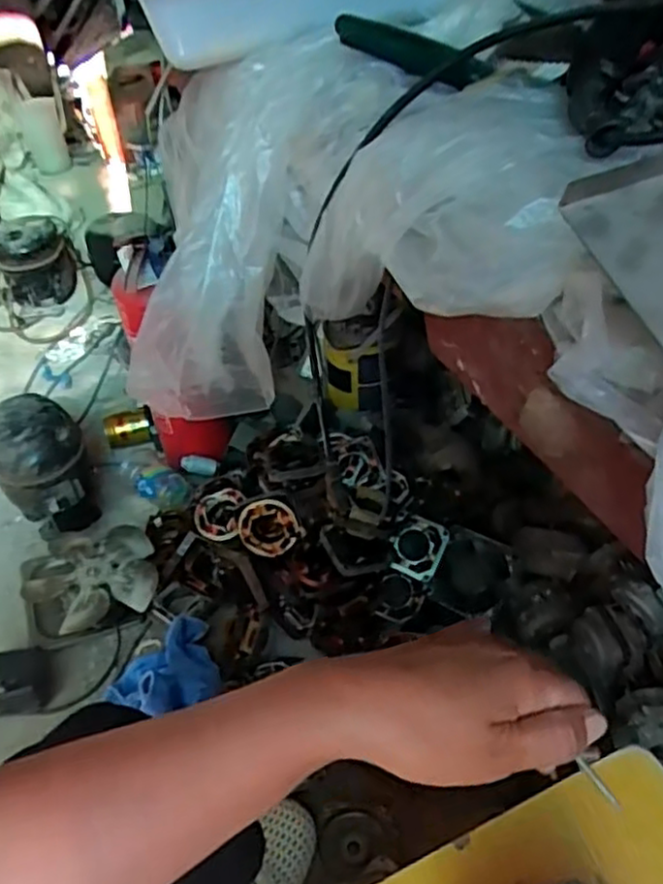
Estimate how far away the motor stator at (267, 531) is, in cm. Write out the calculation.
Edges: (237, 530), (304, 530)
Actual size ~ 9.2 cm
Size in the image = 304 - 237 = 67 px
Focal length ~ 690 px
Distance = focal length * actual size / size in the image = 690 * 9.2 / 67 = 94.7 cm
